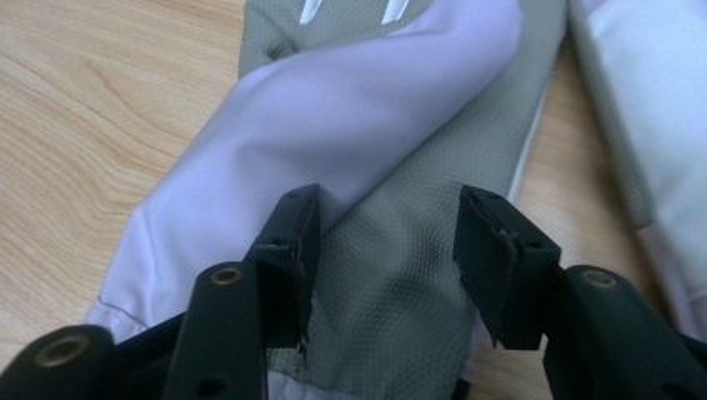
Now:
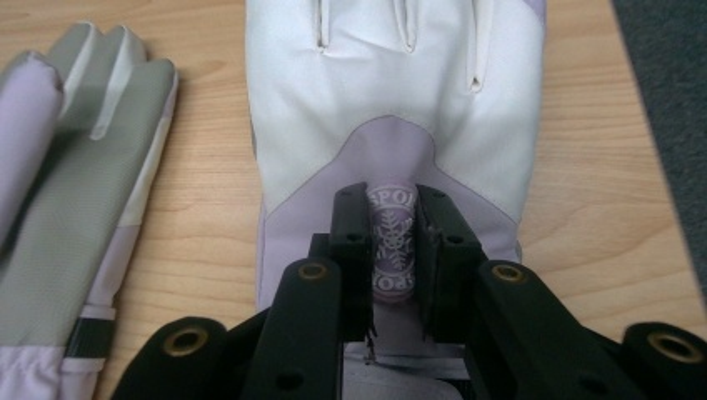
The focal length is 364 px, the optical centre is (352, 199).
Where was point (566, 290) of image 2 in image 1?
out of view
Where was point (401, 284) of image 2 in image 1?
moved
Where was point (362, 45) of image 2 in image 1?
out of view
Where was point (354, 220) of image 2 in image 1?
on the gripper
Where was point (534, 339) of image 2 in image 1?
on the gripper
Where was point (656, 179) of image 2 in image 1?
out of view
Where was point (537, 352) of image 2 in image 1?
on the gripper
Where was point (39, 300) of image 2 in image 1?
out of view
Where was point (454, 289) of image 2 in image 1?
on the gripper
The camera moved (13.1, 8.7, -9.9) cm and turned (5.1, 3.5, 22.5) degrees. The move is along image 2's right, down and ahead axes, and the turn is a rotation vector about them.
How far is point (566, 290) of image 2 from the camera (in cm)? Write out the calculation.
In image 1: out of view, so can't triangulate
Depth ≈ 15.1 cm
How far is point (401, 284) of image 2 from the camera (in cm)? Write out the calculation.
In image 1: it moved, so can't triangulate
Depth ≈ 9.0 cm
